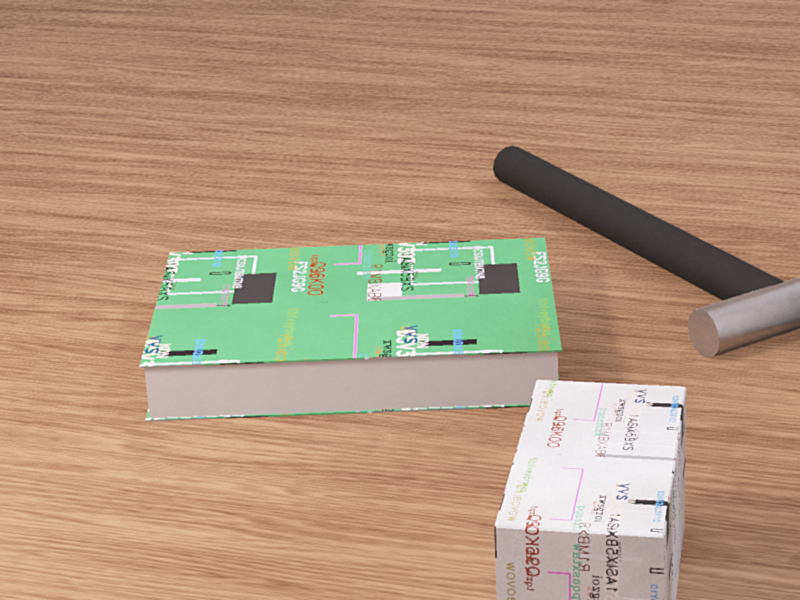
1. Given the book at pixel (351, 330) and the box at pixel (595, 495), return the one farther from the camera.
book
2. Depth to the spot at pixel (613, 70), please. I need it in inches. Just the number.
60.4
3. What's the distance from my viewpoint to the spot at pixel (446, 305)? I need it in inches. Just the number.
43.1
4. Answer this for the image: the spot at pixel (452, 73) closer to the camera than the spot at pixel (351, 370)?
no
